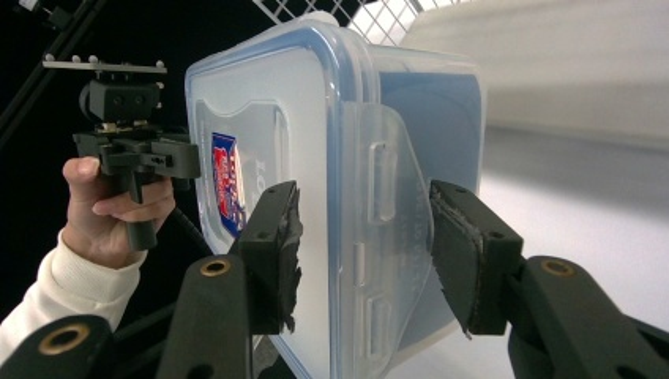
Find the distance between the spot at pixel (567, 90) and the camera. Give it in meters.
0.264m.
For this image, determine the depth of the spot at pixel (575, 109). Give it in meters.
0.253m.
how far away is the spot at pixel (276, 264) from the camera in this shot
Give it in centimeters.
6.6cm.
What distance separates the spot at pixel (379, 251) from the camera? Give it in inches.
3.5in.
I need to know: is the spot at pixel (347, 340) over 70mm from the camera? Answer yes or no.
Yes.
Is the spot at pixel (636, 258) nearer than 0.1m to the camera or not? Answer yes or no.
No.
